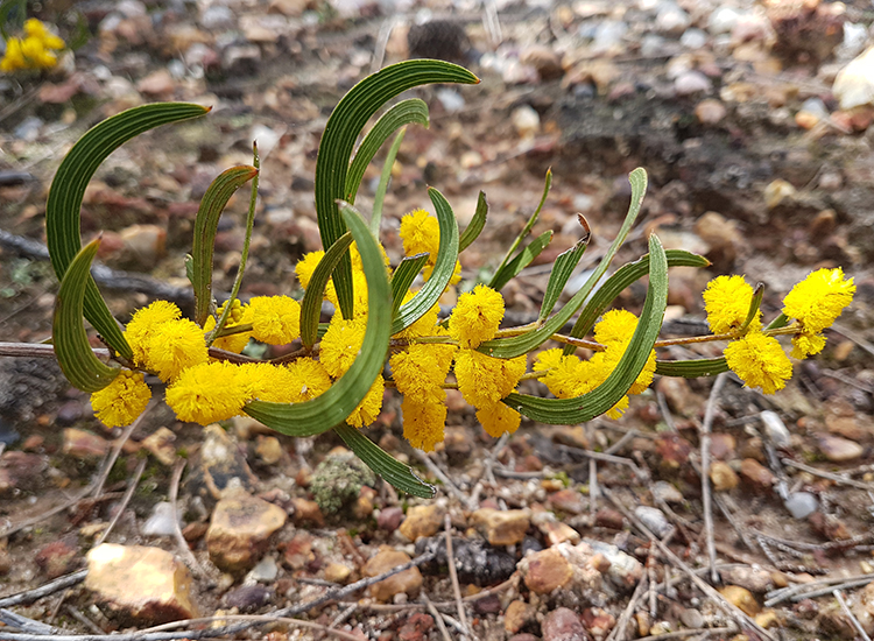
the narrow green leaf @ (346, 141) est. width: 0.5 centimeters
the small rock @ (147, 580) z distance from camera: 11.3 centimeters
width of the flower cluster @ (763, 344): 1.6 centimeters
camera range to the flower cluster @ (763, 344): 9.3 centimeters
point-to-point distance the narrow green leaf @ (346, 141)–the yellow flower ball @ (477, 316): 3.3 centimeters
